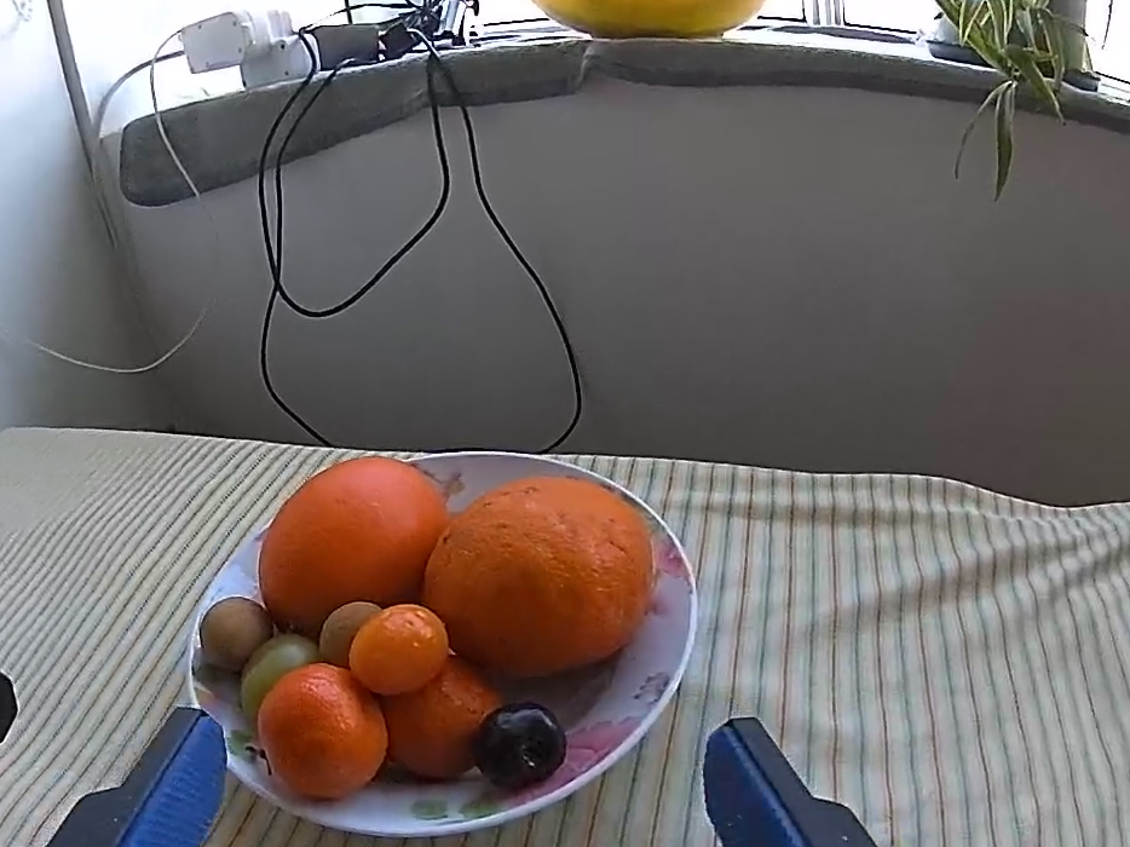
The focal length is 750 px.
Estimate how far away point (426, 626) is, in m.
0.207
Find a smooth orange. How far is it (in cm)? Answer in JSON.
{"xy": [362, 524], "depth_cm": 24.6}
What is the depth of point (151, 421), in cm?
72.5
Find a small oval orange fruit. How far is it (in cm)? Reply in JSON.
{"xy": [321, 726], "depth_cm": 19.0}
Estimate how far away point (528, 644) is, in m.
0.214
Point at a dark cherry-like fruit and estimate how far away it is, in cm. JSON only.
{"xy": [523, 743], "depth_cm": 19.3}
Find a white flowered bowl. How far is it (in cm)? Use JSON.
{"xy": [604, 704], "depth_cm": 22.3}
